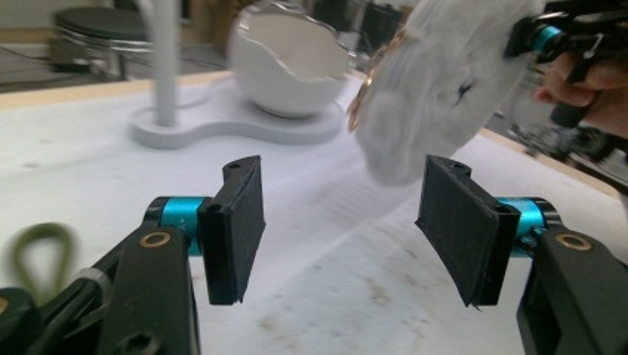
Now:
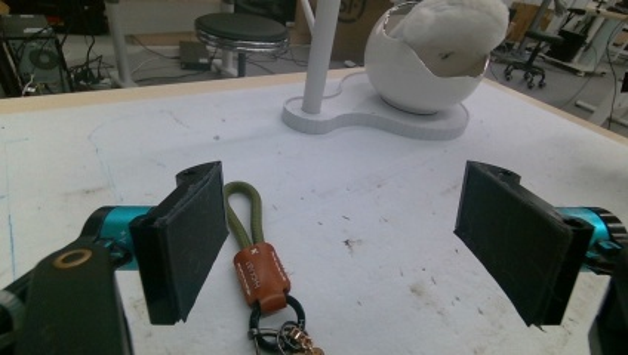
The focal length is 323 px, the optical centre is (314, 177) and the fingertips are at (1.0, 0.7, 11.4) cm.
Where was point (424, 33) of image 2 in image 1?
[282, 33]
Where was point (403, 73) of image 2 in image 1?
[267, 76]
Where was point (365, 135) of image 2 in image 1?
[232, 145]
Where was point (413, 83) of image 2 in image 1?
[279, 87]
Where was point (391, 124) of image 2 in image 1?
[261, 132]
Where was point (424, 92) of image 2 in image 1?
[292, 95]
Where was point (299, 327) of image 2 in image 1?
out of view
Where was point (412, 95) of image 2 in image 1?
[280, 99]
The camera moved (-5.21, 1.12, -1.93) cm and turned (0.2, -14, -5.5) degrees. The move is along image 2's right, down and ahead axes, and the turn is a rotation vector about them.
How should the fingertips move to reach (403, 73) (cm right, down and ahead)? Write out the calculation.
In image 1: (267, 76)
Lens distortion: small
Corrected for the turn = (267, 76) rotated by (-0.2, 14, 5.5) degrees = (356, 77)
Shift in x = 356 - 403 = -47 px
Pixels from centre = 356 - 314 = 42 px
Depth = (focal length · move right - pixels from centre · move ahead) / shift = (323 · (-5.21) - 42 · (-1.93)) / (-47) = (-1682.83 - (-81.06)) / (-47) = -1601.77 / (-47) = 34.1 cm
Right of the camera ≈ 9.5 cm
Down from the camera ≈ -11.1 cm
From the fingertips = (right, down, depth) - fingertips = (9.5, -11.1, 34.1) - (1.0, 0.7, 11.4) = (8.5, -11.8, 22.7) cm
Would closing now pinch that exact spot? no
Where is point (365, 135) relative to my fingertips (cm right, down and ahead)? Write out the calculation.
In image 1: (232, 145)
Lens distortion: small
Corrected for the turn = (232, 145) rotated by (-0.2, 14, 5.5) degrees = (316, 143)
Shift in x = 316 - 365 = -49 px
Pixels from centre = 316 - 314 = 2 px
Depth = (focal length · move right - pixels from centre · move ahead) / shift = (323 · (-5.21) - 2 · (-1.93)) / (-49) = (-1682.83 - (-3.86)) / (-49) = -1678.97 / (-49) = 34.3 cm
Right of the camera = (x - centre x) · depth / focal length = (365 - 314) · 34.3 / 323 = 5.4 cm
Down from the camera = (y - centre y) · depth / focal length = (135 - 177) · 34.3 / 323 = -4.5 cm
From the fingertips = (right, down, depth) - fingertips = (5.4, -4.5, 34.3) - (1.0, 0.7, 11.4) = (4.4, -5.2, 22.9) cm
Would closing now pinch that exact spot? no
